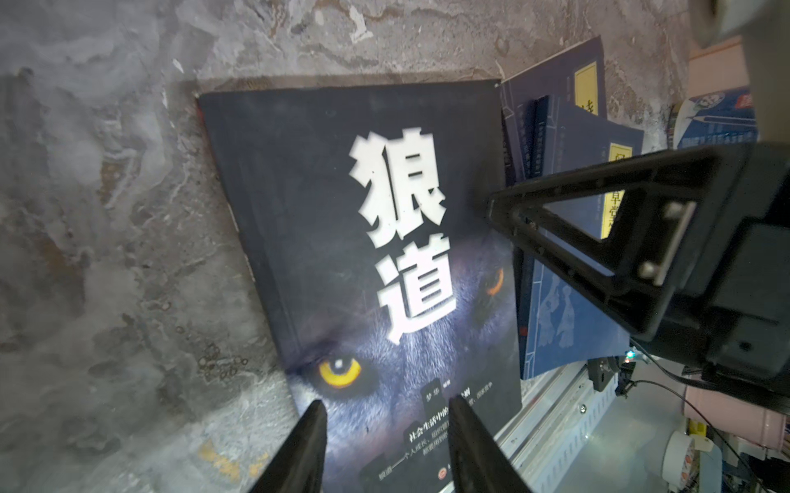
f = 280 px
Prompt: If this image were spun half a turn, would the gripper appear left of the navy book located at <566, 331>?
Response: no

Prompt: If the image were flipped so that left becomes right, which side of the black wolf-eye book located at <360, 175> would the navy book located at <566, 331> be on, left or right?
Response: left

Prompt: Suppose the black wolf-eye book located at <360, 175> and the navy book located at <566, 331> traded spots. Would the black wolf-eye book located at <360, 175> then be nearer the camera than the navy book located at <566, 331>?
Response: no

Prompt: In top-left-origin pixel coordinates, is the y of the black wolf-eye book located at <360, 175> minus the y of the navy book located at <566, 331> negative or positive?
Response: negative

